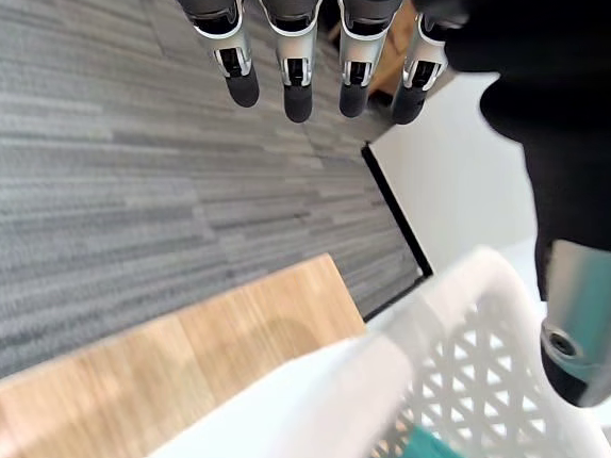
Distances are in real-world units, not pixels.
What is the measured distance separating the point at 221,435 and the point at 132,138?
0.802 meters

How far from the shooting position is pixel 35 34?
72.6cm

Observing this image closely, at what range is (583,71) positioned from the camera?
1.72 inches

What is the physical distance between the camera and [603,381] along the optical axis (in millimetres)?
80

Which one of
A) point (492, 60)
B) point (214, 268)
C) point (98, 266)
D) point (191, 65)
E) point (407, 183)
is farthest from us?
point (407, 183)

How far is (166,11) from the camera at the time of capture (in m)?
1.130

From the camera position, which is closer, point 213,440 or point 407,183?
point 213,440

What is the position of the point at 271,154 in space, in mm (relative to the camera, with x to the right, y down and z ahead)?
(-116, -256, 1122)

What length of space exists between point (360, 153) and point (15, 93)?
1.384 meters

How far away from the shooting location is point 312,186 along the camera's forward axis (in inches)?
47.20

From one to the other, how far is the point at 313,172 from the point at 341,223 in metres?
0.231

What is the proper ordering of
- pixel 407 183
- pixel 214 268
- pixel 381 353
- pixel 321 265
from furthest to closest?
pixel 407 183, pixel 214 268, pixel 321 265, pixel 381 353

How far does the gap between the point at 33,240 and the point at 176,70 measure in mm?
691

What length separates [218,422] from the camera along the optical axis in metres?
0.119

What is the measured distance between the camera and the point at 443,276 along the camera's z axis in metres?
0.114

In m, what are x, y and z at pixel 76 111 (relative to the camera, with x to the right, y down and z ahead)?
(-0.490, -0.250, 0.693)

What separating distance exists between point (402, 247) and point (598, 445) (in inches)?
55.50

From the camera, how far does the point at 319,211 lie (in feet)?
3.763

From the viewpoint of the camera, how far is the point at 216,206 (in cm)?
82.4

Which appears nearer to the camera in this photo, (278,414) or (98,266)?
(278,414)

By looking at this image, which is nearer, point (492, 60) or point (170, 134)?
point (492, 60)

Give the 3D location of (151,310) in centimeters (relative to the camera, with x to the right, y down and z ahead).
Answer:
(-28.5, 15.1, 58.7)

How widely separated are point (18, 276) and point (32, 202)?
13.7cm
